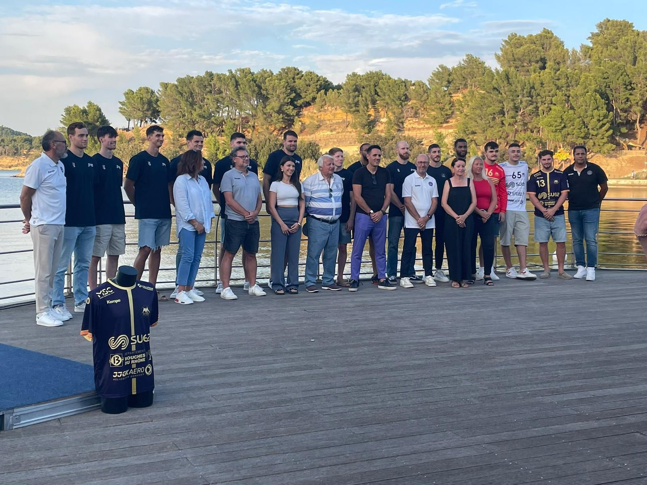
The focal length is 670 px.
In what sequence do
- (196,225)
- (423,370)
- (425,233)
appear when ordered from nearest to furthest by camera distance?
(423,370)
(196,225)
(425,233)

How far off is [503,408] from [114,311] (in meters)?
2.07

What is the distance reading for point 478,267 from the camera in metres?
8.13

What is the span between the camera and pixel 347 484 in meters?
2.59

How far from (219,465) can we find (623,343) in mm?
3424

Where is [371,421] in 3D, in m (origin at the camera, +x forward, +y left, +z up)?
(3.28, -0.23, -0.88)

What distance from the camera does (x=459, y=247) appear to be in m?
7.40

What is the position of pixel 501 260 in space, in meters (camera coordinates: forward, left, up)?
(12.09, -3.22, -0.32)

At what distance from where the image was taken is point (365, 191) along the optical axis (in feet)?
23.6

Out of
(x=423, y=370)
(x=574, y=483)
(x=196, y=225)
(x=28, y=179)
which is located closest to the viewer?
(x=574, y=483)

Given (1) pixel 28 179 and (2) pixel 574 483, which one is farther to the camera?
(1) pixel 28 179

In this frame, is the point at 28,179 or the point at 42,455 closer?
the point at 42,455

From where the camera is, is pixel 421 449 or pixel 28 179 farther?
pixel 28 179

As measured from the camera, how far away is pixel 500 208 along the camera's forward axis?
25.6 ft

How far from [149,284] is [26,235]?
20.3 m

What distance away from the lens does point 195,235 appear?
6426 mm

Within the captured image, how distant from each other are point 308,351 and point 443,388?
45.1 inches

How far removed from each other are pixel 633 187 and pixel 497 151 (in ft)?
151

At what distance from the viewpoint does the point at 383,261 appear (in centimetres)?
734

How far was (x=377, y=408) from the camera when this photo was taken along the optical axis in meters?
3.48

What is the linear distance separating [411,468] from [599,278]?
20.7ft

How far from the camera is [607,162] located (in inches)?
2440

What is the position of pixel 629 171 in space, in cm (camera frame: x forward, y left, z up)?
(5991, -2733, 635)
